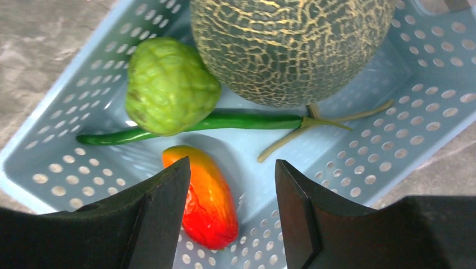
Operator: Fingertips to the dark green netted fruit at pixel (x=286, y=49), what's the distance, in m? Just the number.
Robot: 0.073
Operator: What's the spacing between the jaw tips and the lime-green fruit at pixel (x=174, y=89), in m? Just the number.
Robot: 0.061
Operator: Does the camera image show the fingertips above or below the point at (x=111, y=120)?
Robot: below
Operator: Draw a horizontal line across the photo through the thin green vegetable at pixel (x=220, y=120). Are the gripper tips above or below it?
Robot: below
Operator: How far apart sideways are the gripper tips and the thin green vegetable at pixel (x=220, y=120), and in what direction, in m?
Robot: left by 0.014
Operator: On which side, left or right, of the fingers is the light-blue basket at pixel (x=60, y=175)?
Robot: left
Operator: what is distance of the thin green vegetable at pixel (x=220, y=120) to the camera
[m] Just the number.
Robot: 0.222
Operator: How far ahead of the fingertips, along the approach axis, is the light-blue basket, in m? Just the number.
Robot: 0.012
